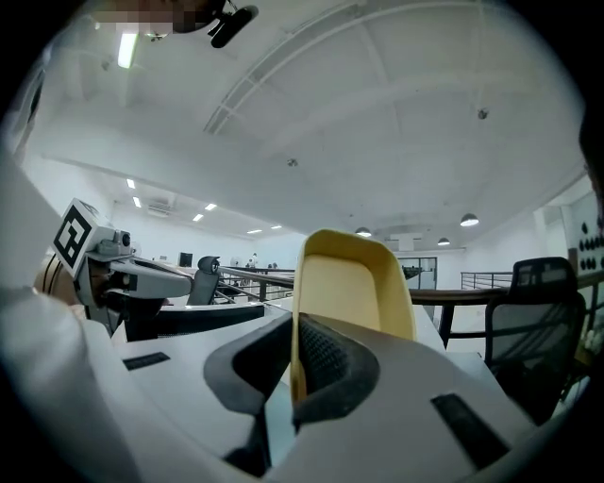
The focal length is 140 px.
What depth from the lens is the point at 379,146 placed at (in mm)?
2245

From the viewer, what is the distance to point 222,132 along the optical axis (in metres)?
1.998

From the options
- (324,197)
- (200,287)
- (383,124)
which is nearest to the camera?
(200,287)

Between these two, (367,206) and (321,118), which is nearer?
(321,118)

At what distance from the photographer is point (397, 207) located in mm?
3897

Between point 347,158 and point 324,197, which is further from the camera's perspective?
point 324,197

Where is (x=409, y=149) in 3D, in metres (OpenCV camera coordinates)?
(2.149, -1.835, 2.112)

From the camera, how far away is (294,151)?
256.6cm

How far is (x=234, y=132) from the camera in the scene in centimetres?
204.8

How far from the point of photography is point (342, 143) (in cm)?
232.5

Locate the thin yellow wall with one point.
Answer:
[354,284]

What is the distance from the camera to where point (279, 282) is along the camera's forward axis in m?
1.118

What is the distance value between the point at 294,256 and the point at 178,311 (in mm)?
6025

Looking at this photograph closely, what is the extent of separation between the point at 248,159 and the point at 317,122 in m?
1.456

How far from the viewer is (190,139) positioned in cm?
172.6

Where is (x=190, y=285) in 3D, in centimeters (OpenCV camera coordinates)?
(-14.0, 5.5, 15.2)

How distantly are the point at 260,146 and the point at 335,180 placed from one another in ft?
6.134

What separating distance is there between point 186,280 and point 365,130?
301.2cm
